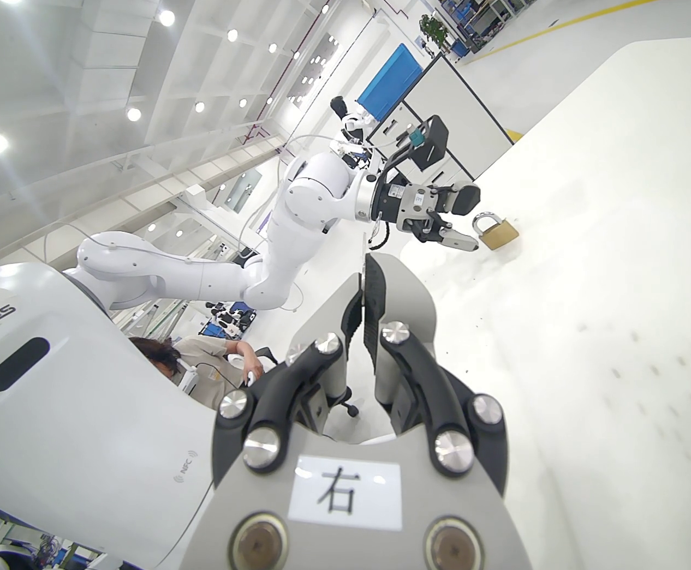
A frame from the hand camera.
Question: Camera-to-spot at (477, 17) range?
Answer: 3.71 m

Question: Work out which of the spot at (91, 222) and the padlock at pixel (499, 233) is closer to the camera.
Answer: the padlock at pixel (499, 233)

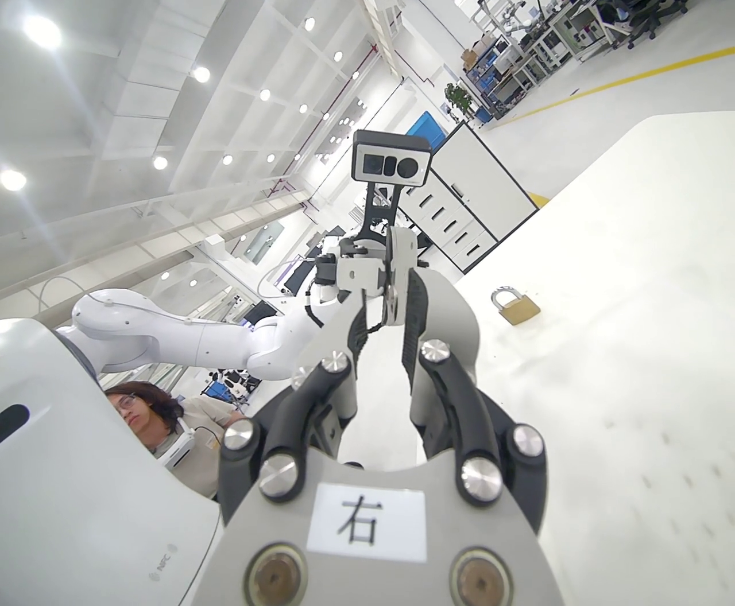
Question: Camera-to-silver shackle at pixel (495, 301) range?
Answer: 0.38 m

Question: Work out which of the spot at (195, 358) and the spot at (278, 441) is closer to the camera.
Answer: the spot at (278, 441)

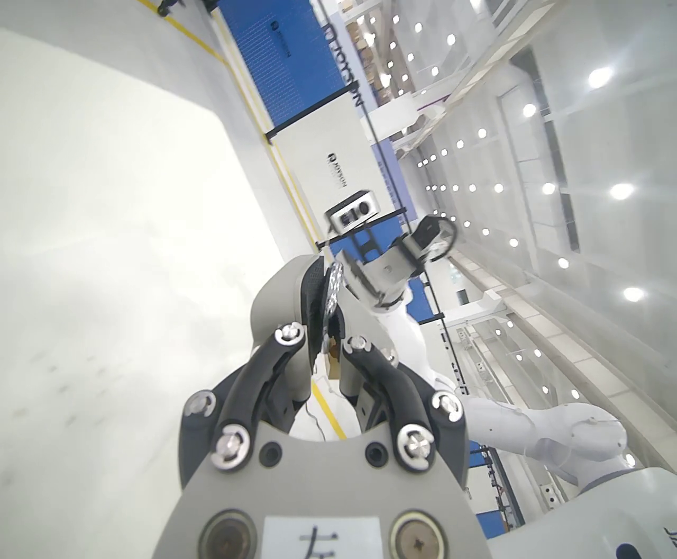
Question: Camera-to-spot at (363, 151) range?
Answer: 2.61 m

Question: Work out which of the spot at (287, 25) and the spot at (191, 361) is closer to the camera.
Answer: the spot at (191, 361)

